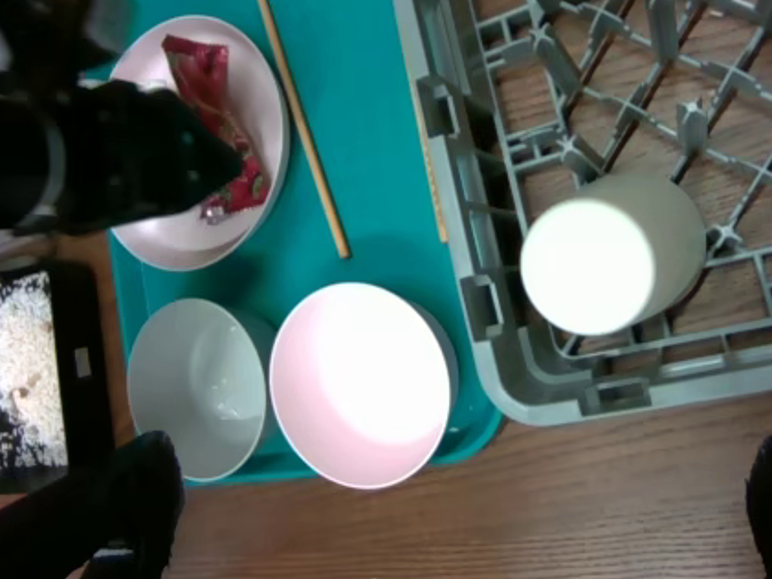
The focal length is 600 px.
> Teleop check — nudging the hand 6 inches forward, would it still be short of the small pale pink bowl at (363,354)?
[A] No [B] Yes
[B]
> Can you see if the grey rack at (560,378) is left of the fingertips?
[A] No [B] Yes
[A]
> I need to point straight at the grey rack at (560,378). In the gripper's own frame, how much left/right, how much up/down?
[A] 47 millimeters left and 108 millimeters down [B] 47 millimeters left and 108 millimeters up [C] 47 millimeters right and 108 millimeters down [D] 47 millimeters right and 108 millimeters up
[C]
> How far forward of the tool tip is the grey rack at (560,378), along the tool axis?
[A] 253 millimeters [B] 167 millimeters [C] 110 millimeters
[B]
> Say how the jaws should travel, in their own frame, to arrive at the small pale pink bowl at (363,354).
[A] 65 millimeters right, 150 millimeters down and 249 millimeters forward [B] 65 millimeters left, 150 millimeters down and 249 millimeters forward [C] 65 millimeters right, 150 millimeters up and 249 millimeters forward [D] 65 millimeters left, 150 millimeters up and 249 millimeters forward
[B]
